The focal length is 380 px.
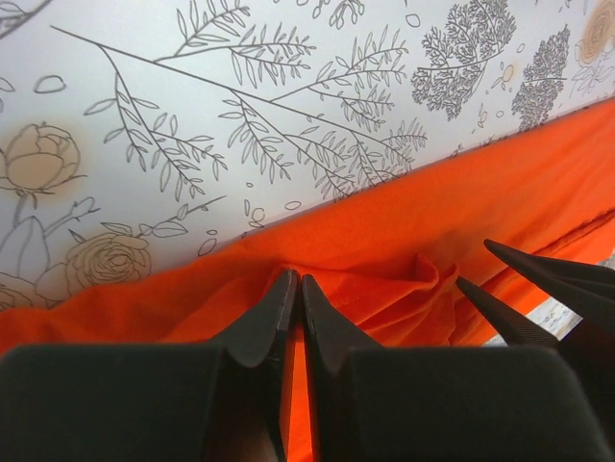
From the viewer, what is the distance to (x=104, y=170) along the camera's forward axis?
11.0cm

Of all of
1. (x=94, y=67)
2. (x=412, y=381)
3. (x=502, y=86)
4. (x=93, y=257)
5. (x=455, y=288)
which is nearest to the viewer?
(x=412, y=381)

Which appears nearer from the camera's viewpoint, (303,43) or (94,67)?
(94,67)

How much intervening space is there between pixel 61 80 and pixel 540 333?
0.829 feet

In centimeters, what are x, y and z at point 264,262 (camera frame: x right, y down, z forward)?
(-1.5, 1.1, 15.6)

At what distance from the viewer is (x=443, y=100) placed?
0.184 metres

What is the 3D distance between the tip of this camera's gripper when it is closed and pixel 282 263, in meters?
0.014

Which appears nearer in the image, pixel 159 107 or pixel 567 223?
pixel 159 107

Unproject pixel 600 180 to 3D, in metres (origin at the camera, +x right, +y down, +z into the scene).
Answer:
(0.285, -0.051, 0.353)

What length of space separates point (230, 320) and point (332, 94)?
9.6 cm

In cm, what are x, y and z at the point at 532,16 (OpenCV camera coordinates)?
(12.2, -11.4, 19.6)

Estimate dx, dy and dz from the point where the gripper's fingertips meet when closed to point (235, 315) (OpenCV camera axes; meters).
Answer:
(-0.024, 0.014, 0.000)

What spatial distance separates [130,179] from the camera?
0.380 ft

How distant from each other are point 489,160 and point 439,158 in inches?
1.67

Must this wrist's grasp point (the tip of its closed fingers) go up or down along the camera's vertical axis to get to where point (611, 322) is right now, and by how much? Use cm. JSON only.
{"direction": "down", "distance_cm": 2.4}

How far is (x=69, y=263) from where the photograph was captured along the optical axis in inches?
4.58

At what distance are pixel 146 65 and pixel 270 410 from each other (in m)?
0.095

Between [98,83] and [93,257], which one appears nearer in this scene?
[98,83]

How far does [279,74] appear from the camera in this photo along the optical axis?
5.07 inches

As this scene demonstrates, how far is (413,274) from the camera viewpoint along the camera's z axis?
227 millimetres

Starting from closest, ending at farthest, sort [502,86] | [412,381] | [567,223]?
1. [412,381]
2. [502,86]
3. [567,223]

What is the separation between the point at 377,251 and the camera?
19.5 centimetres

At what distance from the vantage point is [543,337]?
0.702 ft

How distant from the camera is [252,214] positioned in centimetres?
14.9

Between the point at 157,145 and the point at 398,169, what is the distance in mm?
118

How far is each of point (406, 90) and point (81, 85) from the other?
0.128 meters

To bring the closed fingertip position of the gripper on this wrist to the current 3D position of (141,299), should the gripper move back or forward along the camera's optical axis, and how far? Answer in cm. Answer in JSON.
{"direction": "back", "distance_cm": 2.1}
